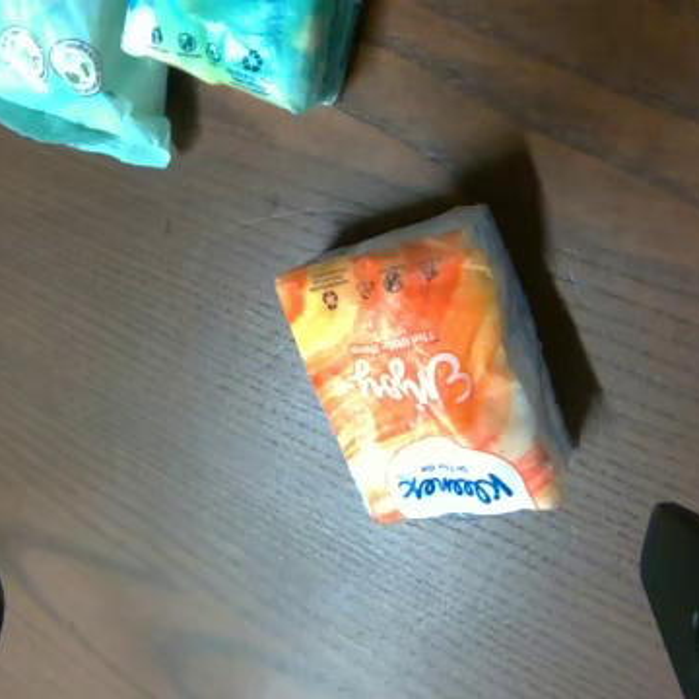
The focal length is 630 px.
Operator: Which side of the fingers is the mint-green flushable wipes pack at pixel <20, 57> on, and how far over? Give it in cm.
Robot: Left: 7.3 centimetres
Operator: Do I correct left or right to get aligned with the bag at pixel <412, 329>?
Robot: Right
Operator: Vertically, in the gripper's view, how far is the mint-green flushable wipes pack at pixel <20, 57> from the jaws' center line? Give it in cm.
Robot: Up: 7.2 centimetres
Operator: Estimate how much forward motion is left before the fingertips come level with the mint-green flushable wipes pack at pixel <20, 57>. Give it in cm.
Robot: 10.4 centimetres
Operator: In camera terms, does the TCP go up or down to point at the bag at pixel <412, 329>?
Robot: Up
